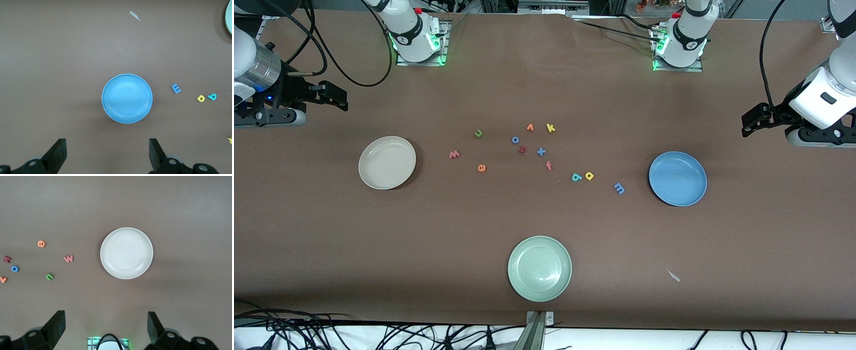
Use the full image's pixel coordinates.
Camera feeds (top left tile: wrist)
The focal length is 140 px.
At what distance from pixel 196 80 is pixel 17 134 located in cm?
78.4

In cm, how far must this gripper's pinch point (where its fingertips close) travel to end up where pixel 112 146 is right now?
46.9

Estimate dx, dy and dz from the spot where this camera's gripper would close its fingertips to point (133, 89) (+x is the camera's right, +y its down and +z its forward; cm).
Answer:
(7.6, -5.8, 39.6)

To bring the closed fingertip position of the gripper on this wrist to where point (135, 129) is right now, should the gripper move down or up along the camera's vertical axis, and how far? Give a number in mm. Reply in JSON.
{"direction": "down", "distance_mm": 110}

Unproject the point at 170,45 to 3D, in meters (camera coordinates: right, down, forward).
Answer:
(0.206, -0.166, 0.544)

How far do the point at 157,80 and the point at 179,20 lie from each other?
24.4 centimetres

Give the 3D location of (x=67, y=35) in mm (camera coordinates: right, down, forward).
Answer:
(-195, -208, 550)

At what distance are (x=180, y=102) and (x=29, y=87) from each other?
0.619 metres

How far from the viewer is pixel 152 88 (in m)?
0.564

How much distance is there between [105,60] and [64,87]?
199 millimetres

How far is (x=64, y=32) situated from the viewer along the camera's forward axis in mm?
549

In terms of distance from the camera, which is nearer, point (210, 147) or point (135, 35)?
point (135, 35)

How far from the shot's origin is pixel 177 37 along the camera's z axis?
54.0 cm

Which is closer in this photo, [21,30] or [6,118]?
[21,30]

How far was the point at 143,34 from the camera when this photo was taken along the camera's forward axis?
542mm

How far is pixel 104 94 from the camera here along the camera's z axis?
0.549m

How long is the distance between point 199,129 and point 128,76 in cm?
36.9

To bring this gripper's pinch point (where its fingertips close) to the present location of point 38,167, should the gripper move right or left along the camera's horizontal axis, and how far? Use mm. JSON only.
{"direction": "left", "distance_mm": 46}

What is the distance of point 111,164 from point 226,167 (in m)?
0.486

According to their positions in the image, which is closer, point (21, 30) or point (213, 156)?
point (21, 30)

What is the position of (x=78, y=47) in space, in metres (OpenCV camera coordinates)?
(-0.153, -0.163, 0.554)

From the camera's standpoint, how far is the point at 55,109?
58.5 centimetres

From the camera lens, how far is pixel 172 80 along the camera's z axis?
558 millimetres

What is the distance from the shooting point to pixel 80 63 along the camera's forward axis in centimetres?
56.1

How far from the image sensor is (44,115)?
1.936 ft
